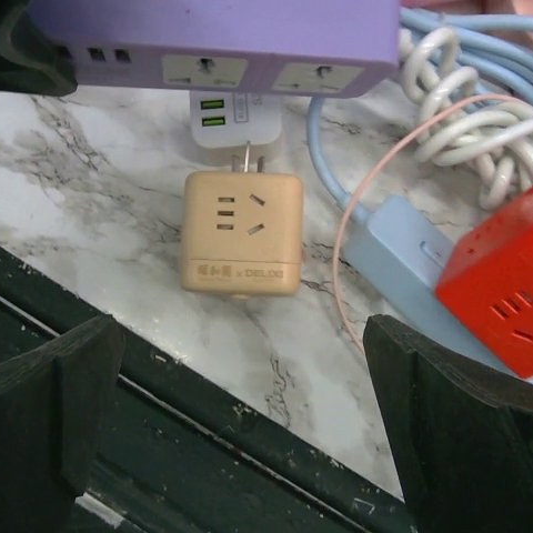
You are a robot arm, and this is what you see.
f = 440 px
Prompt: If a robot told to pick up whichever of the white plug at (228, 121) or the purple power strip at (331, 49) is on the left grabbed the wrong one, which did it grab?
1: the white plug
2: the purple power strip
Response: 2

Prompt: If the purple power strip at (331, 49) were exchanged with the white plug at (228, 121), would the purple power strip at (331, 49) have to travel leftward in the camera's view?
1: no
2: yes
Response: 2

Prompt: Suppose the picture is drawn on a screen starting at its top row. Which shows up first, the beige cube plug adapter at (242, 224) or the purple power strip at (331, 49)?
1: the purple power strip
2: the beige cube plug adapter
Response: 1

Prompt: Which has less clearance from the photo's bottom edge, the red cube socket at (526, 280) or the white plug at (228, 121)?
1: the white plug
2: the red cube socket
Response: 2

Prompt: A person stands opposite the camera, facing it. Is 'reach left from the red cube socket at (526, 280)' the right advice for getting the beige cube plug adapter at (242, 224)?
1: no
2: yes
Response: 1

Prompt: Which direction, right or left as seen in the image, should the red cube socket at (526, 280) be nudged to get it closer to the beige cube plug adapter at (242, 224)?
1: right
2: left
Response: 2

